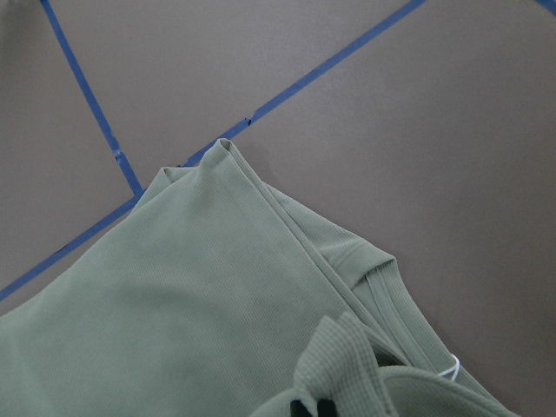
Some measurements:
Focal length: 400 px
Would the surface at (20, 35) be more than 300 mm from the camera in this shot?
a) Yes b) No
a)
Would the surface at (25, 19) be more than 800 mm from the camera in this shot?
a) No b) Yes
a)
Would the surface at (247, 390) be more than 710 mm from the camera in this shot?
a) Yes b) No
b)
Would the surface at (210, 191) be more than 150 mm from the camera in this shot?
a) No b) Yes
b)
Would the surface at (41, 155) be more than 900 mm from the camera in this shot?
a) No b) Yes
a)
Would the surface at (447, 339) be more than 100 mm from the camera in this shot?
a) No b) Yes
b)
